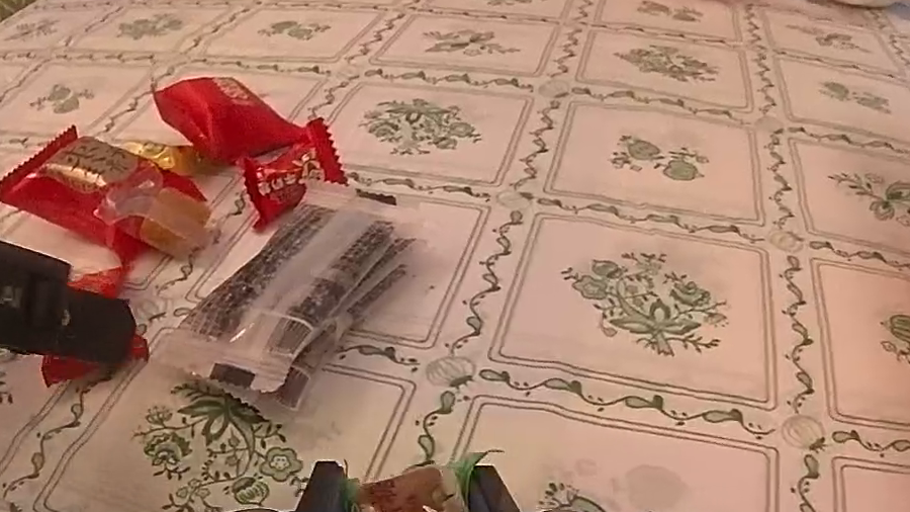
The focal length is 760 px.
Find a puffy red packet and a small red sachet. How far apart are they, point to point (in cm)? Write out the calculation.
Puffy red packet: at (223, 120), depth: about 28.6 cm
Small red sachet: at (274, 180), depth: about 26.4 cm
Gap in the image plane: about 3.7 cm
Depth gap = 28.6 - 26.4 = 2.2 cm
Total distance = sqrt(gap in the image plane^2 + depth gap^2) = sqrt(3.7^2 + 2.2^2) = 4.3 cm
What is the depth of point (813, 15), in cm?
41.7
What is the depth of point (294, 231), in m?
0.23
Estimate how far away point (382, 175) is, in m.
0.29
